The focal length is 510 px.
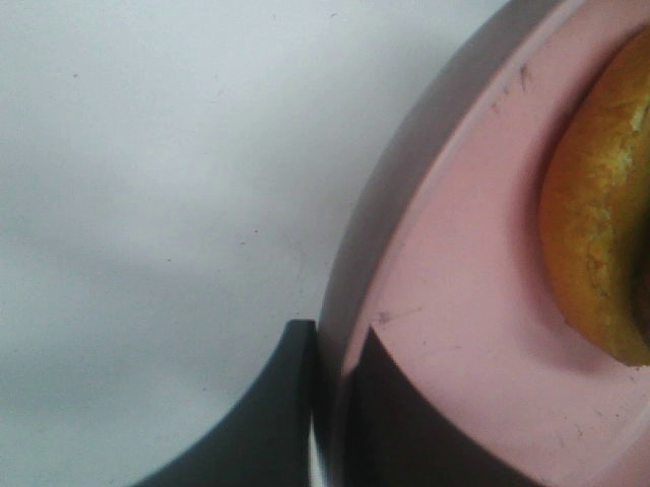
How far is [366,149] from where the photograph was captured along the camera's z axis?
9.17 inches

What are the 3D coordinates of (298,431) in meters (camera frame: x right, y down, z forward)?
(-0.004, 0.030, 0.073)

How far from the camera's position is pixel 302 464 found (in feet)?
0.215

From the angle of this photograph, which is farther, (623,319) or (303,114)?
(303,114)

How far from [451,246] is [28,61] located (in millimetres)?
144

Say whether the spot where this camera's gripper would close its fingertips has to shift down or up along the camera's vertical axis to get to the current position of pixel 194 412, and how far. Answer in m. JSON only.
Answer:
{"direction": "down", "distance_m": 0.057}

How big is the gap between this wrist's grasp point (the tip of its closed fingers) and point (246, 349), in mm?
129

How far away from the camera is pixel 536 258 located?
12.8cm

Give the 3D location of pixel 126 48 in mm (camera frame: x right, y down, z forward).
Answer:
(-68, -60, 174)

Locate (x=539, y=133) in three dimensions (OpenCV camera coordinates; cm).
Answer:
(4.8, -2.0, 11.4)

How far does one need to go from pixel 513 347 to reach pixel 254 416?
82 mm

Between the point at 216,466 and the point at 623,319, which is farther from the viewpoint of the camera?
the point at 623,319

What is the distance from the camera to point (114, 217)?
191 mm

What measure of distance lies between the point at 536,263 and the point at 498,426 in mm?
46

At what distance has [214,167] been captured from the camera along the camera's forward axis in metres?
0.202

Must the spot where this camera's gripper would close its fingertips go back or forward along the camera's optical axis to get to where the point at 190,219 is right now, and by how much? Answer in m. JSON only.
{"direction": "forward", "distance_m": 0.085}

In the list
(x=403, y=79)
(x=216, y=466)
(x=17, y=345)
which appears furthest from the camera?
(x=403, y=79)

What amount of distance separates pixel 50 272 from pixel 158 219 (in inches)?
1.67

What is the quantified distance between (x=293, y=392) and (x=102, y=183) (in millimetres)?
133

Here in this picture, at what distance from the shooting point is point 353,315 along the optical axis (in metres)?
0.086

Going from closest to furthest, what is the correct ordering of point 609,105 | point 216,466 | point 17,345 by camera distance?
point 216,466 < point 609,105 < point 17,345

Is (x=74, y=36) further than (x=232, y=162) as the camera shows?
No

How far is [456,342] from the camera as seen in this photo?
12.2 centimetres

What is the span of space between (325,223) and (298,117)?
52 mm

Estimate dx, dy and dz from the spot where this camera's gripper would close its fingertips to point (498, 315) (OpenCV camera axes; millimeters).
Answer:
(43, -9, 6)

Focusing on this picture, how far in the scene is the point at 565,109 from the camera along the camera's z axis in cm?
11.5

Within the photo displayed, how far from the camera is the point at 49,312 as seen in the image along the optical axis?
193 mm
